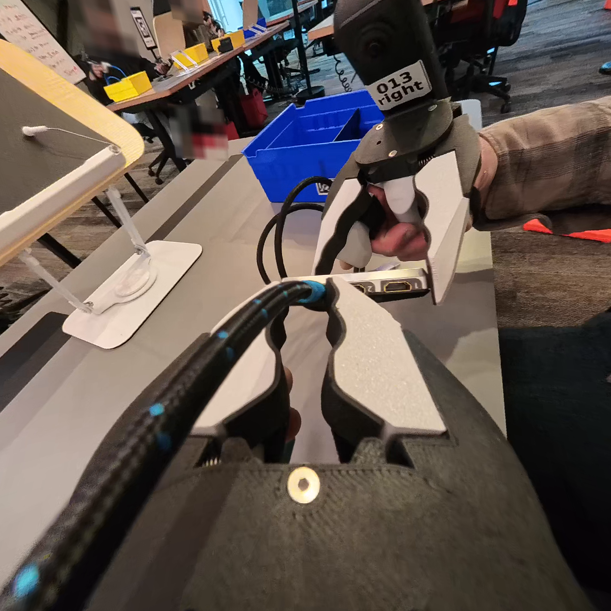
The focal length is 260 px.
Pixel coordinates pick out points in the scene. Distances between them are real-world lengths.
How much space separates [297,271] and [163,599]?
35.1cm

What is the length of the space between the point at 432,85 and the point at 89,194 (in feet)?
1.323

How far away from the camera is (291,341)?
30.5 cm

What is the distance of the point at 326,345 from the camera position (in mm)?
289

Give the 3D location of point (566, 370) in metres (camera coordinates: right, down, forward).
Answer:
(0.245, 0.062, 0.244)

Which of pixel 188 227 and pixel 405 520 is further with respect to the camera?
pixel 188 227

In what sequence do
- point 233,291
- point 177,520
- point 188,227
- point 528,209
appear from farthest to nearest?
1. point 188,227
2. point 233,291
3. point 528,209
4. point 177,520

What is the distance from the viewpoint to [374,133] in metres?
0.217

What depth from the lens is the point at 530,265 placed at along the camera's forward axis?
108.2cm

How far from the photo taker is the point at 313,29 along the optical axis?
54.48 inches

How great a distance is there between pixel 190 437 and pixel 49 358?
19.52 inches

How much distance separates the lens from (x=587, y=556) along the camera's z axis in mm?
200

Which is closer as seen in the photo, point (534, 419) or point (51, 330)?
point (534, 419)

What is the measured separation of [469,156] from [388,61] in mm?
81

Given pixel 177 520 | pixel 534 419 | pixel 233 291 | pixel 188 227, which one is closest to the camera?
pixel 177 520

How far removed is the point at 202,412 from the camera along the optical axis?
6.6 centimetres

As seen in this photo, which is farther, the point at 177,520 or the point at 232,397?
the point at 232,397

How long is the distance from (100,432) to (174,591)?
349mm

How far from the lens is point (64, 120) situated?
0.351 metres

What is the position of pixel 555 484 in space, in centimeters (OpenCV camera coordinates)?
(20.4, 14.8, 21.1)

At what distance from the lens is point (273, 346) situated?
0.287 feet

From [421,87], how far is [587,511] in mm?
341

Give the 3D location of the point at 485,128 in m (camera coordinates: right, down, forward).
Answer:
(0.166, -0.163, 0.241)
